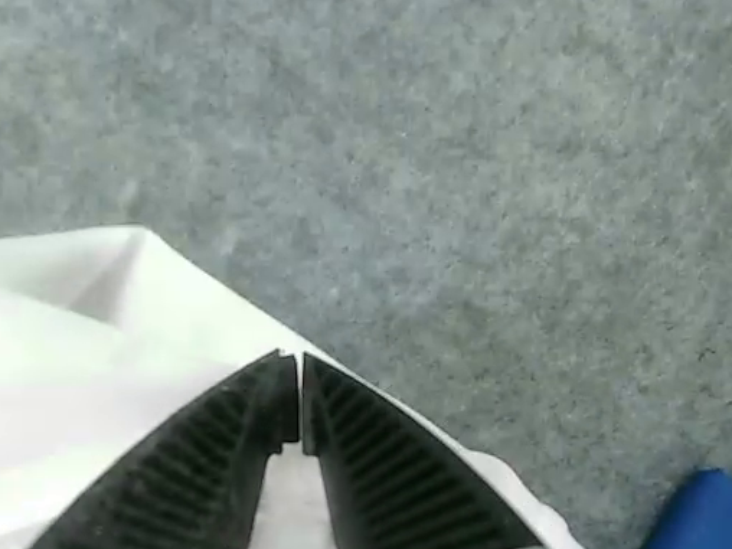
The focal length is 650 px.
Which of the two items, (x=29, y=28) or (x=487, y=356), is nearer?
(x=29, y=28)

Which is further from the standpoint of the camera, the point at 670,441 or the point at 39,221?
the point at 670,441

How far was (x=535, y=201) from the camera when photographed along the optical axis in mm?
145

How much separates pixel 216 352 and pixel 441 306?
0.166 feet

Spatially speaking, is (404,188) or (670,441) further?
(670,441)

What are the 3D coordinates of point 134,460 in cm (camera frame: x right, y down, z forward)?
(-3.5, 2.8, 9.7)

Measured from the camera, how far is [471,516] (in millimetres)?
90

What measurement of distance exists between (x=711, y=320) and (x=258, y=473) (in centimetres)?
11.1

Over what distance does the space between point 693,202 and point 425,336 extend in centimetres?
6.6

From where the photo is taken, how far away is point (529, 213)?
14.6 cm

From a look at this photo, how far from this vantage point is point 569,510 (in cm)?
16.3

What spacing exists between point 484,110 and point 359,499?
85 mm

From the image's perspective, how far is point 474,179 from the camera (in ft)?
0.47

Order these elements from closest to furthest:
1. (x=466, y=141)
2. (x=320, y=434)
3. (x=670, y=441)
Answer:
(x=320, y=434), (x=466, y=141), (x=670, y=441)

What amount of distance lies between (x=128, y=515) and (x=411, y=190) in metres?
0.09

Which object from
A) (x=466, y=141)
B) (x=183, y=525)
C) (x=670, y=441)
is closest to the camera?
(x=183, y=525)

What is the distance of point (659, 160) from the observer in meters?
0.15

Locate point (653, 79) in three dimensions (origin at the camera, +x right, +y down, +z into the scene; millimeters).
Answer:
(61, -41, 143)

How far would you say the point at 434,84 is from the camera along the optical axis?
0.450 feet

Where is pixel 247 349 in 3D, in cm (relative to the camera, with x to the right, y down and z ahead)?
(-2.6, 1.6, 14.1)

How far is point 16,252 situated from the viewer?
5.18 inches

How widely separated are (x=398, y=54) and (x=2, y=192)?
8.5cm

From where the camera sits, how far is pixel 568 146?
0.471 feet
